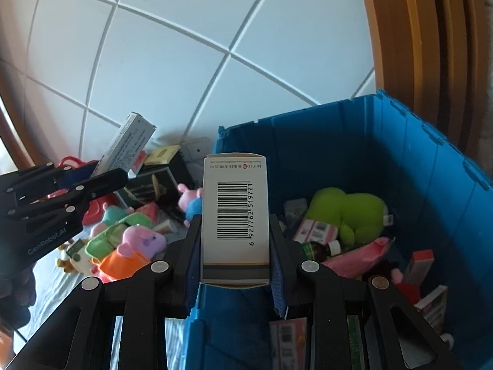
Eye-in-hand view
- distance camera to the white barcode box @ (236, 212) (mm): 103
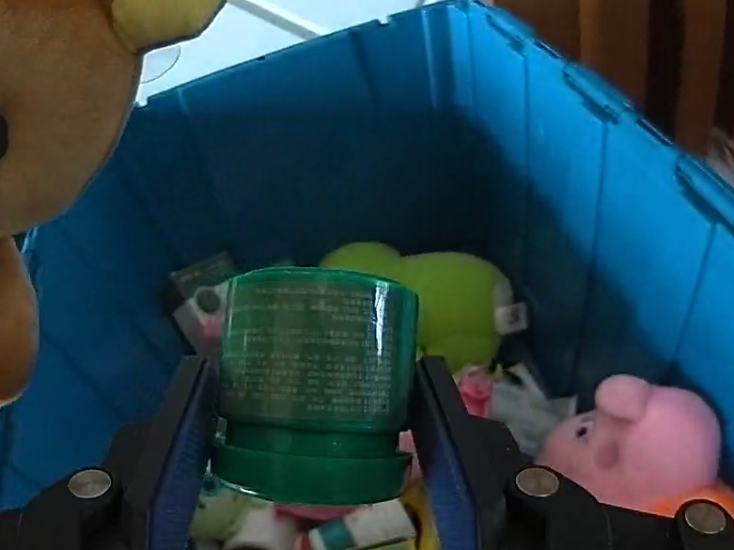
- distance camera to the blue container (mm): 528
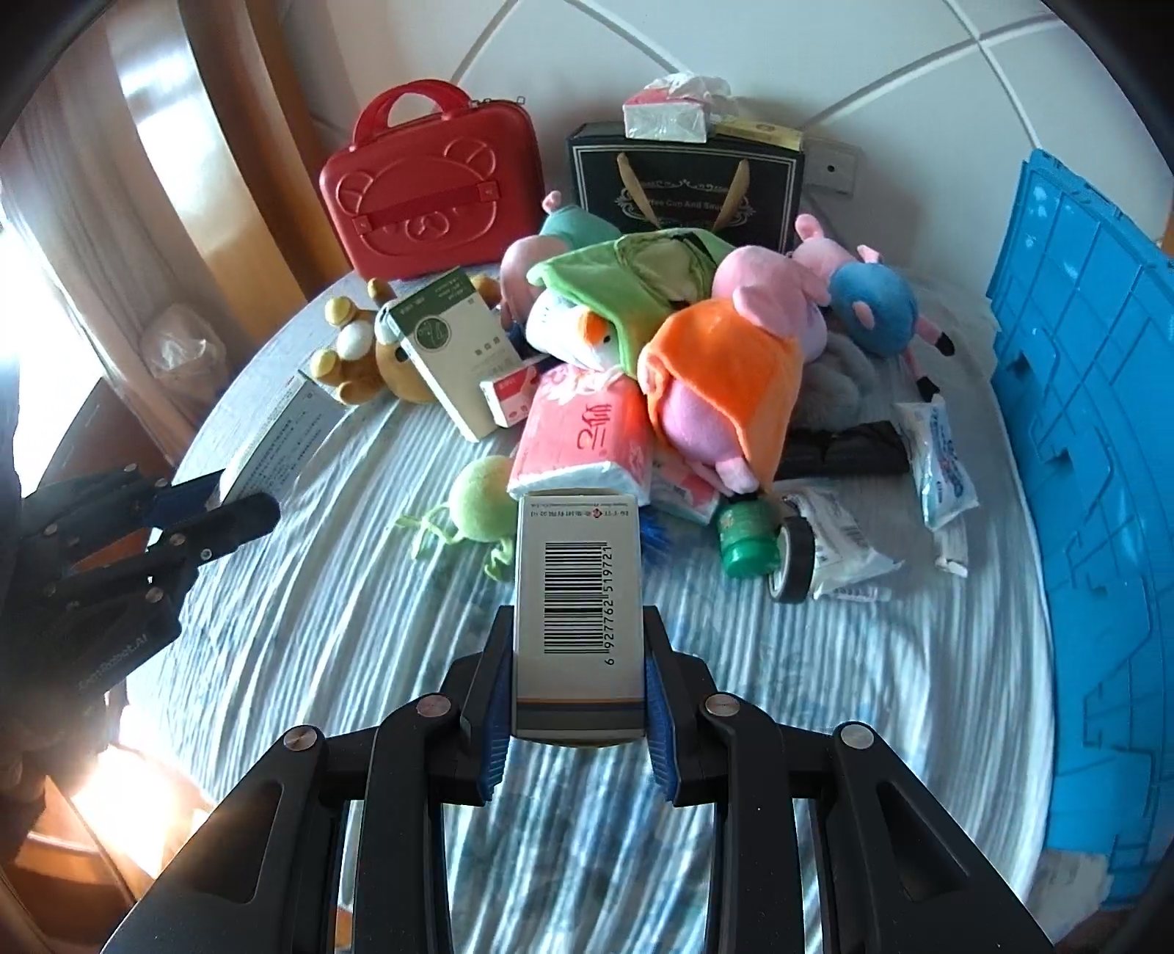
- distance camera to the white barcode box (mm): 102
